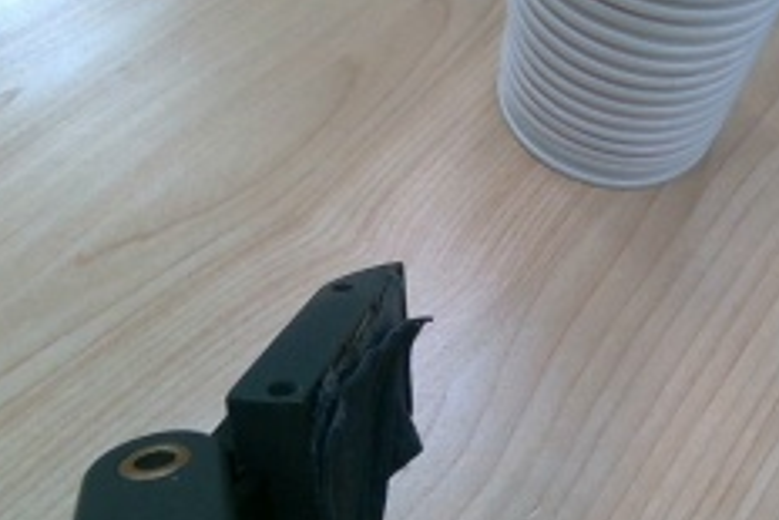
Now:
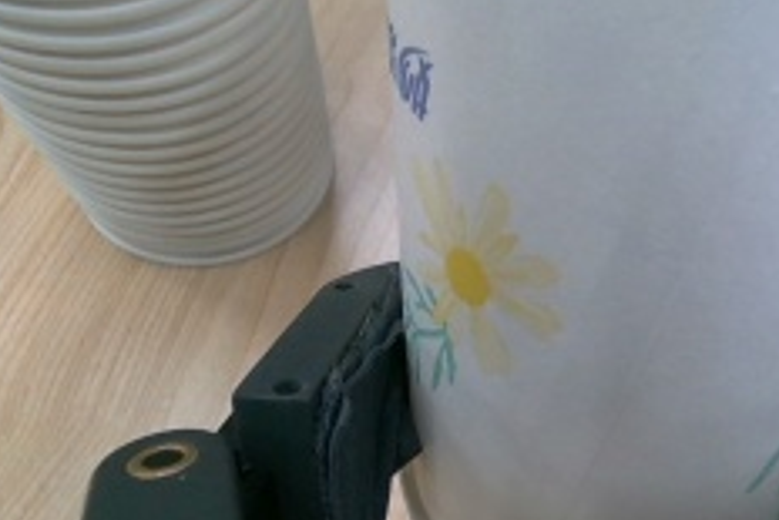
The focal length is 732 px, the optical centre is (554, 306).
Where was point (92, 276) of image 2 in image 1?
[495, 162]
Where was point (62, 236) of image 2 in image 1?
[477, 121]
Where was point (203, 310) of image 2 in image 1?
[580, 220]
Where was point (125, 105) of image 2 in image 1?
[647, 9]
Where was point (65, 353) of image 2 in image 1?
[461, 218]
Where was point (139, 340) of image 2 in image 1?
[523, 227]
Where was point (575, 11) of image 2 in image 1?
out of view
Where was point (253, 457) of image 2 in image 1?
on the gripper
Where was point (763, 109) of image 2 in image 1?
out of view
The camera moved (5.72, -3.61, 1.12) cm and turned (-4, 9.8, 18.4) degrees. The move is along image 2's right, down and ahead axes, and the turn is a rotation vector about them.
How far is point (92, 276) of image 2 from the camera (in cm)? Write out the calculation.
Same point in image 1: (495, 162)
Lens distortion: small
With the camera's turn undone = (495, 162) rotated by (4, -9.8, -18.4) degrees = (312, 151)
Shift in x = 312 - 92 = 220 px
Pixels from centre = 312 - 554 = -242 px
Depth = (focal length * move right - pixels from centre * move ahead) / shift = (732 * 5.72 - (-242) * 1.12) / 220 = (4187.04 - (-271.04)) / 220 = 4458.08 / 220 = 20.3 cm
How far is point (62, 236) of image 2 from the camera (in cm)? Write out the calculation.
Same point in image 1: (477, 121)
Lens distortion: small
With the camera's turn undone = (477, 121) rotated by (4, -9.8, -18.4) degrees = (279, 114)
Shift in x = 279 - 62 = 217 px
Pixels from centre = 279 - 554 = -275 px
Depth = (focal length * move right - pixels from centre * move ahead) / shift = (732 * 5.72 - (-275) * 1.12) / 217 = (4187.04 - (-308)) / 217 = 4495.04 / 217 = 20.7 cm
